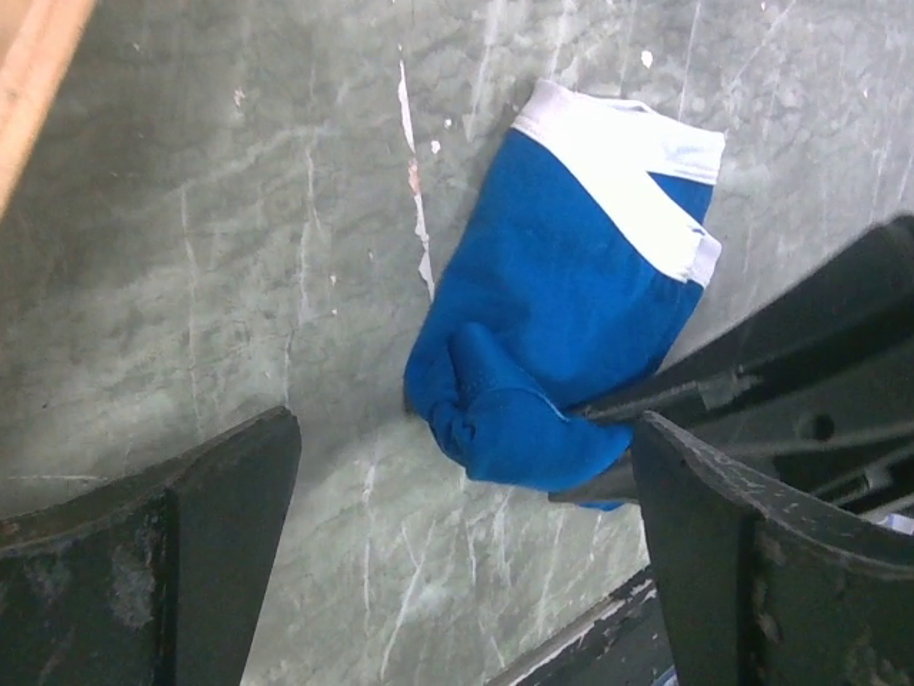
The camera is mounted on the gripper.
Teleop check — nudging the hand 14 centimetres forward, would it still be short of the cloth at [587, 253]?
no
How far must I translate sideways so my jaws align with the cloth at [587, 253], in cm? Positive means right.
4.0
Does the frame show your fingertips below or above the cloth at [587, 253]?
below
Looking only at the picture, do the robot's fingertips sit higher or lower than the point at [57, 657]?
higher
